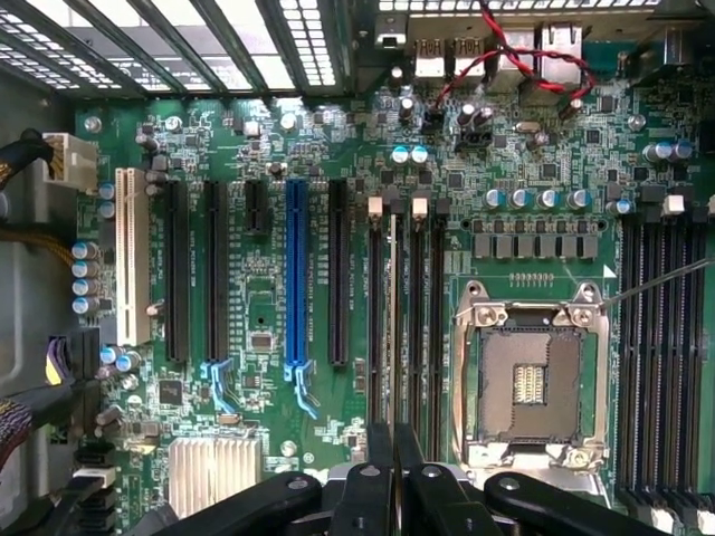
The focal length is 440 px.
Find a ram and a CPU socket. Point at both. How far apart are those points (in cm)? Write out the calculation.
Ram: at (392, 313), depth ≈ 21.4 cm
CPU socket: at (531, 380), depth ≈ 21.8 cm
Difference in the image plane ≈ 7.7 cm
Depth difference = 21.8 - 21.4 = 0.4 cm
Distance = √(difference in the image plane² + depth difference²) = √(7.7² + 0.4²) = 7.7 cm
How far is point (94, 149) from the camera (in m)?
0.221
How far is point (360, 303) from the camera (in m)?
0.221
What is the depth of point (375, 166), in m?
0.219
